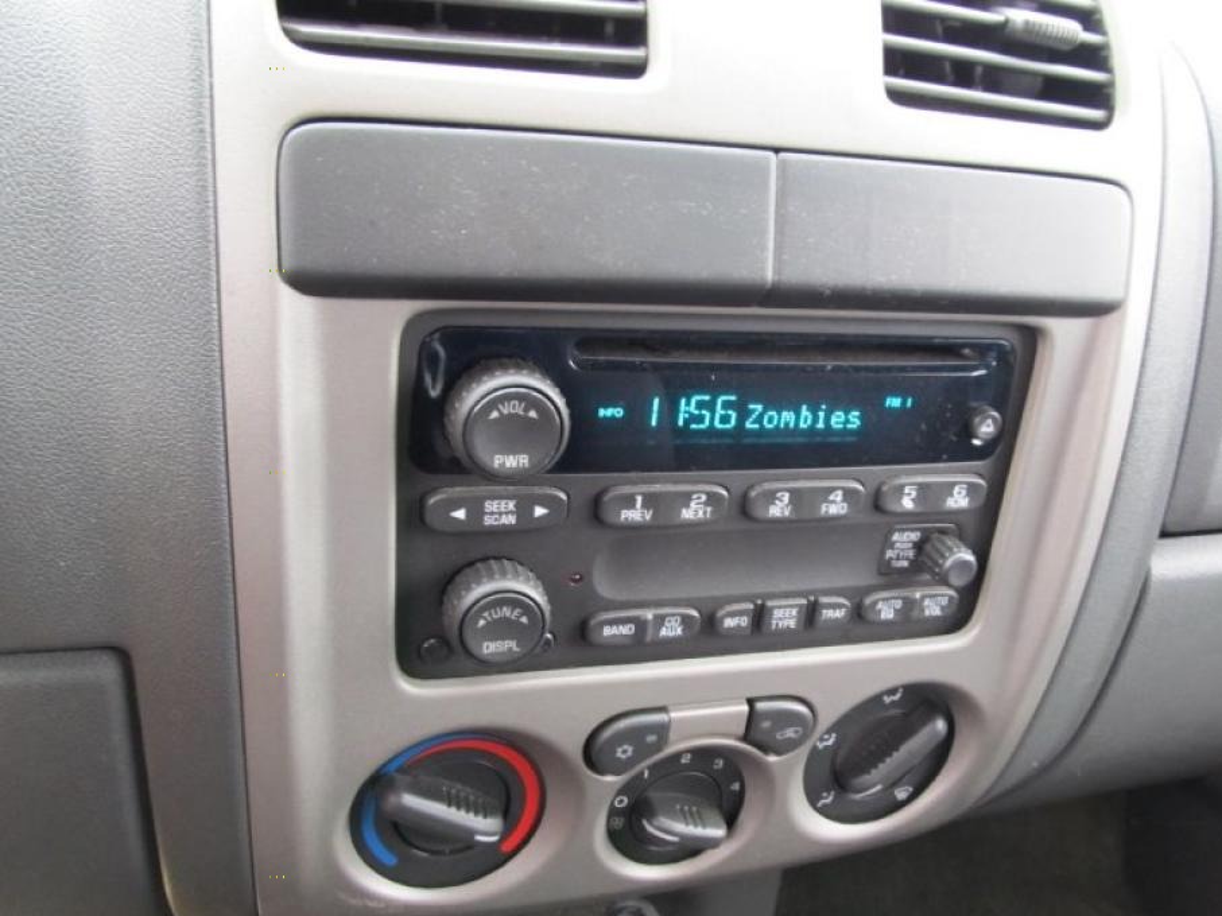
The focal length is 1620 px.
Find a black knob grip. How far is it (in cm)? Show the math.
Pixel: (441, 810)
Endpoints: (379, 794), (503, 826)
Size in the image = √((503 - 379)² + (826 - 794)²) = 128 px
Actual size ≈ 4.0 cm
Distance = focal length × actual size / size in the image = 1620 × 4.0 / 128 = 50.6 cm
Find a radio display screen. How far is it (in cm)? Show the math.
Pixel: (752, 399)
Endpoints: (421, 391), (1004, 407)
Size in the image = √((1004 - 421)² + (407 - 391)²) = 583 px
Actual size ≈ 17.3 cm
Distance = focal length × actual size / size in the image = 1620 × 17.3 / 583 = 48.1 cm
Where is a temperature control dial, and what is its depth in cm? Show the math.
Pixel: (447, 810)
Endpoints: (355, 843), (539, 777)
Size in the image = √((539 - 355)² + (843 - 777)²) = 195 px
Actual size ≈ 6.3 cm
Distance = focal length × actual size / size in the image = 1620 × 6.3 / 195 = 52.3 cm
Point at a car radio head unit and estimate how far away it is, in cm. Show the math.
Pixel: (694, 492)
Endpoints: (402, 519), (1003, 464)
Size in the image = √((1003 - 402)² + (519 - 464)²) = 604 px
Actual size ≈ 18.0 cm
Distance = focal length × actual size / size in the image = 1620 × 18.0 / 604 = 48.3 cm
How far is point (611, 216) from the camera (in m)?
0.430
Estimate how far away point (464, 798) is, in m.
0.518
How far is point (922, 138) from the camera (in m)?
0.461
